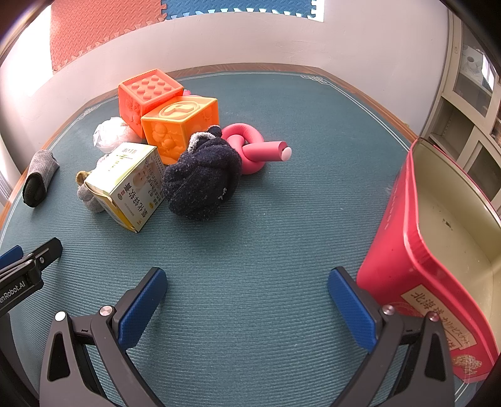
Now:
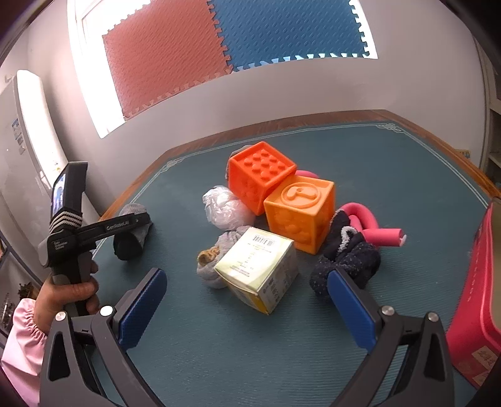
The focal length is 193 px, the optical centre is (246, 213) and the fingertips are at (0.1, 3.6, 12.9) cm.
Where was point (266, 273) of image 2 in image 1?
[122, 176]
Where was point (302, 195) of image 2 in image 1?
[179, 110]
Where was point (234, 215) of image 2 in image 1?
[118, 139]
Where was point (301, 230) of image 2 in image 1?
[176, 145]
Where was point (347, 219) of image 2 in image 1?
[218, 132]
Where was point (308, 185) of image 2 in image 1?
[191, 103]
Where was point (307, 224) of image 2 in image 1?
[179, 135]
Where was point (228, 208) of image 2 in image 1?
[114, 133]
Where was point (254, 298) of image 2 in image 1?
[113, 207]
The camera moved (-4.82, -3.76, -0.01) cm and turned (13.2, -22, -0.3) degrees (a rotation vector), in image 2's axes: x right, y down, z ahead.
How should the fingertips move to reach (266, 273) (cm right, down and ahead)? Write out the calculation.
In image 1: (122, 176)
Lens distortion: too large to triangulate
Estimated depth ≈ 12.8 cm
Right of the camera = (x - centre x) · depth / focal length = (266 - 246) · 12.8 / 193 = 1.3 cm
Down from the camera = (y - centre y) · depth / focal length = (273 - 213) · 12.8 / 193 = 4.0 cm
Offset = (right, down, depth) - fingertips = (1.3, 4.0, 12.8) - (0.1, 3.6, 12.9) = (1.2, 0.4, -0.1) cm
Is that point where the fingertips would close? yes
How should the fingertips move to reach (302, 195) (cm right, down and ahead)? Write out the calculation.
In image 1: (179, 110)
Lens distortion: too large to triangulate
Estimated depth ≈ 17.4 cm
Right of the camera ≈ 5.2 cm
Down from the camera ≈ -1.6 cm
Offset = (right, down, depth) - fingertips = (5.2, -1.6, 17.4) - (0.1, 3.6, 12.9) = (5.1, -5.2, 4.5) cm
Is that point where the fingertips would close? no
